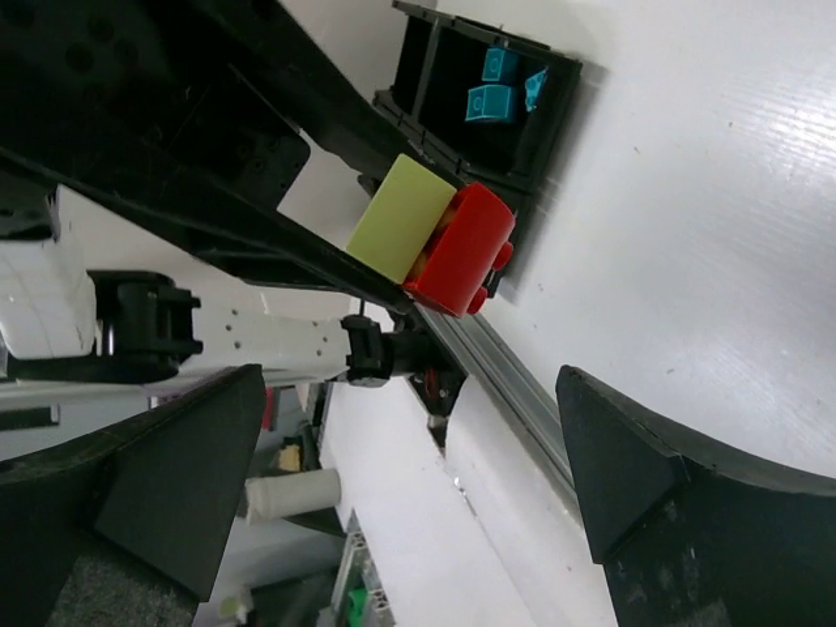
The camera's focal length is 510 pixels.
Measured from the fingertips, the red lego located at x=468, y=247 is 4.1 cm away.
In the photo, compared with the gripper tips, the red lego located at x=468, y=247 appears higher.
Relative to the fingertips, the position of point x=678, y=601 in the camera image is lower.
